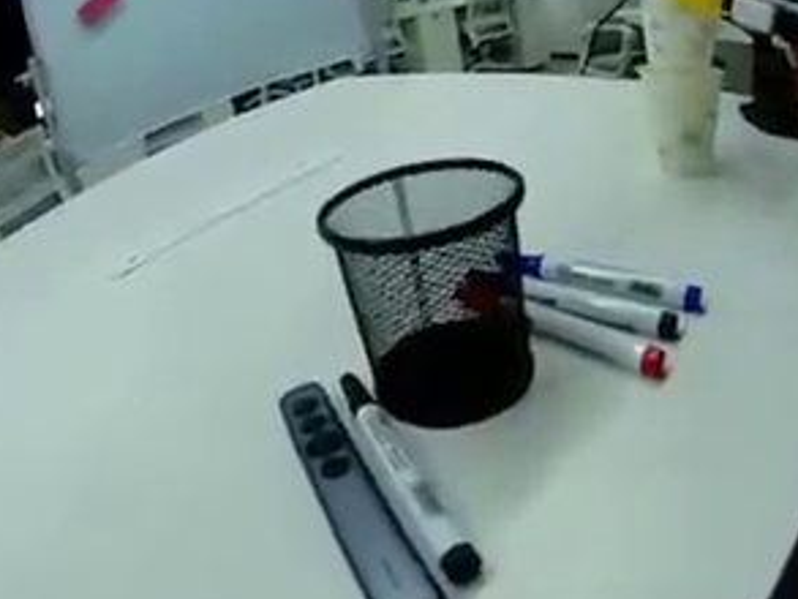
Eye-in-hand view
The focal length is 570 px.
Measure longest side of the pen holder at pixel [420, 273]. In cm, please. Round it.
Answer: 13
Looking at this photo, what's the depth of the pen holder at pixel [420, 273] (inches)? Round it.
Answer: 8
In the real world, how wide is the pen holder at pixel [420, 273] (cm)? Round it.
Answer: 7
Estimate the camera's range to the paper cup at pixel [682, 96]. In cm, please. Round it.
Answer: 41
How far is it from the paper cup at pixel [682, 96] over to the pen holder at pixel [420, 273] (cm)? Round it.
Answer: 33
